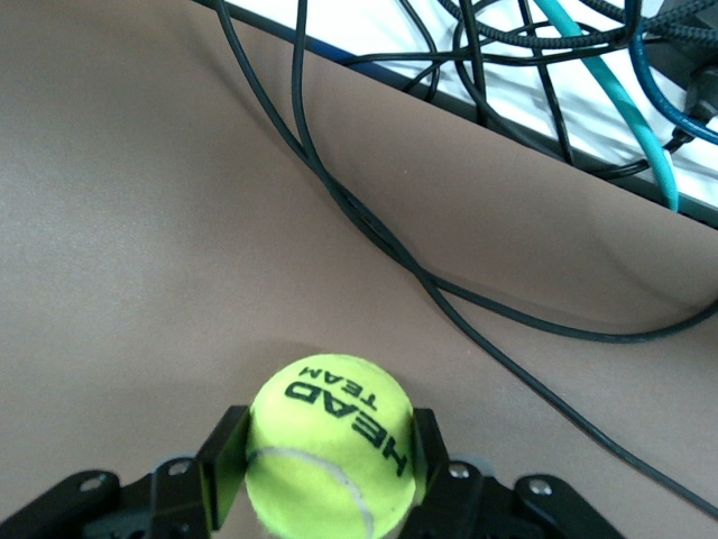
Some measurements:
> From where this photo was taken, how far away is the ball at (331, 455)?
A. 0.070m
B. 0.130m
B.
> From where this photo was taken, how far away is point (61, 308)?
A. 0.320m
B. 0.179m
B.
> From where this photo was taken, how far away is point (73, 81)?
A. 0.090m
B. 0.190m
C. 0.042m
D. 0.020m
B.
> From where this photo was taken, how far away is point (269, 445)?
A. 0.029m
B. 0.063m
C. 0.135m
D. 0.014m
C.
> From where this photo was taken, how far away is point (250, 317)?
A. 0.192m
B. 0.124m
A.
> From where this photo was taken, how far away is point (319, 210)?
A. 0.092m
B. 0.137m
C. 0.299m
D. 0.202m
D.
